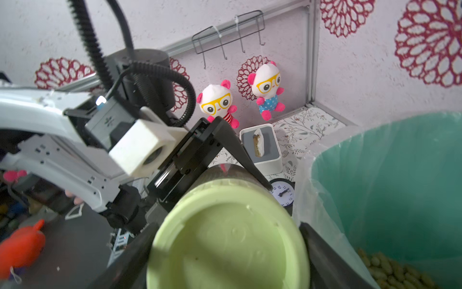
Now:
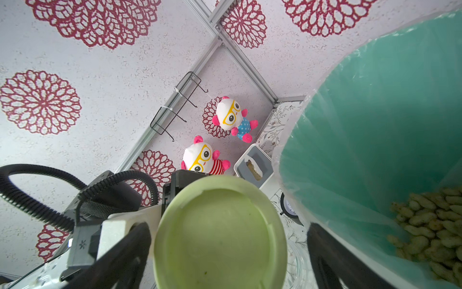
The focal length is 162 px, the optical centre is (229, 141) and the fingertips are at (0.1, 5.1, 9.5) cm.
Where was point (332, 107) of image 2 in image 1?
[388, 147]
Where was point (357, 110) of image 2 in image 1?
[403, 164]
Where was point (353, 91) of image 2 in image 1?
[417, 147]
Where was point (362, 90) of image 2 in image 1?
[424, 151]
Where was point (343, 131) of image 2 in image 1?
[378, 172]
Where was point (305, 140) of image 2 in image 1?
[345, 156]
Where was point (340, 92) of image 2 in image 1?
[406, 139]
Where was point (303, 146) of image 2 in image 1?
[340, 159]
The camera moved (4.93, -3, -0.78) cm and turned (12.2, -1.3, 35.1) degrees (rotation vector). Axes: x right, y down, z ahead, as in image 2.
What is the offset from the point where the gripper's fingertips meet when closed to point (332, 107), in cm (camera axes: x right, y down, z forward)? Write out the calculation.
In image 1: (388, 147)
Lens distortion: small
Corrected for the turn = (388, 147) rotated by (-12.2, 1.3, -35.1) degrees = (375, 86)
Parallax in x = 375 − 332 = 43 px
Pixels from centre = 375 − 229 = 146 px
Depth = (focal length × move right − pixels from centre × move ahead) / parallax = (162 × 4.93 − 146 × (-0.78)) / 43 = (798.66 − (-113.88)) / 43 = 912.54 / 43 = 21.2 cm
Right of the camera ≈ 13.6 cm
Down from the camera ≈ -4.1 cm
From the fingertips = (right, down, depth) − fingertips = (13.6, -4.1, 21.2) − (0.1, 5.1, 9.5) = (13.5, -9.2, 11.7) cm
Between the fingers? no
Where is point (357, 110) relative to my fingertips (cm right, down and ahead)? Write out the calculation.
In image 1: (403, 164)
Lens distortion: small
Corrected for the turn = (403, 164) rotated by (-12.2, 1.3, -35.1) degrees = (399, 90)
Parallax in x = 399 − 357 = 42 px
Pixels from centre = 399 − 229 = 170 px
Depth = (focal length × move right − pixels from centre × move ahead) / parallax = (162 × 4.93 − 170 × (-0.78)) / 42 = (798.66 − (-132.6)) / 42 = 931.26 / 42 = 22.2 cm
Right of the camera ≈ 17.7 cm
Down from the camera ≈ -3.9 cm
From the fingertips = (right, down, depth) − fingertips = (17.7, -3.9, 22.2) − (0.1, 5.1, 9.5) = (17.6, -9.0, 12.7) cm
Between the fingers? no
